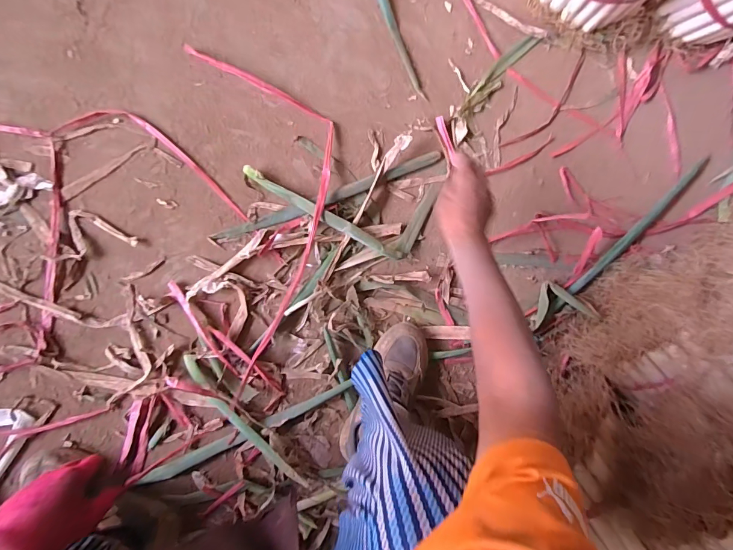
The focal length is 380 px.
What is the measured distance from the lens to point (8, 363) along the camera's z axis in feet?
1.886

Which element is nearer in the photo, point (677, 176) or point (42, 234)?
point (42, 234)

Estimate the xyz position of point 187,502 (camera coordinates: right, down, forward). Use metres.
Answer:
(-0.299, 0.380, 0.632)

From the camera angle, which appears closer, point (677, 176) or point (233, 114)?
point (233, 114)

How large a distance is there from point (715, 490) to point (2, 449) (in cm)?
100.0

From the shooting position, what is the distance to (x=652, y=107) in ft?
2.336

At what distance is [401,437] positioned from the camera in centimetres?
31.0

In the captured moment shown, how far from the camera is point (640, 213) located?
2.355 feet

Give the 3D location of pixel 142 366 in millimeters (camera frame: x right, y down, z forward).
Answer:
(-365, 149, 617)

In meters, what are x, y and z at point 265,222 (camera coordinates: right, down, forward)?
(-0.168, -0.087, 0.628)

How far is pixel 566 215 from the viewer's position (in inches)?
26.30

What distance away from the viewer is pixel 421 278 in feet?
2.162

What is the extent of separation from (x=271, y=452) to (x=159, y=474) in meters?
0.182

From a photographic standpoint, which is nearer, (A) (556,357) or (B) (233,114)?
(B) (233,114)

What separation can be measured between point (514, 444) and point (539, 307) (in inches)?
18.89

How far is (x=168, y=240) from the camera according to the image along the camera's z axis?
2.021 feet

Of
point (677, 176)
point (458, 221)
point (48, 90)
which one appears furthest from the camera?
point (677, 176)

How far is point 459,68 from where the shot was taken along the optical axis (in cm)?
65.9

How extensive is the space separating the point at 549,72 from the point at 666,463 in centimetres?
65.8

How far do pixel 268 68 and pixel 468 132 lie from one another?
0.352m

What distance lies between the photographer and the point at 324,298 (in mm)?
645

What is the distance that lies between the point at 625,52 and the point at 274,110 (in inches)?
25.40

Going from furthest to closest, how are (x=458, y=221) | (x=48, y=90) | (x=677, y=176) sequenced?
(x=677, y=176)
(x=48, y=90)
(x=458, y=221)
